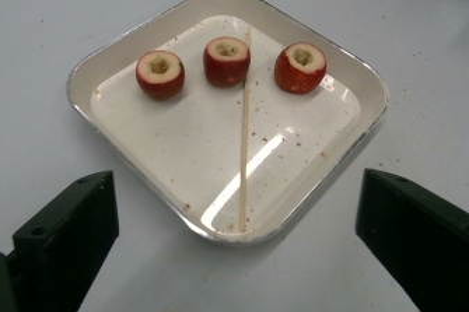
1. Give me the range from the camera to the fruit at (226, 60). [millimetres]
About 178 mm.
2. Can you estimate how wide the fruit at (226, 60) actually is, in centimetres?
About 2.8 cm.
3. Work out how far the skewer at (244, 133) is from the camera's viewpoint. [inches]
About 7.1 in.
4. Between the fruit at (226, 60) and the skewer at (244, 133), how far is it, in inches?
About 1.7 in.
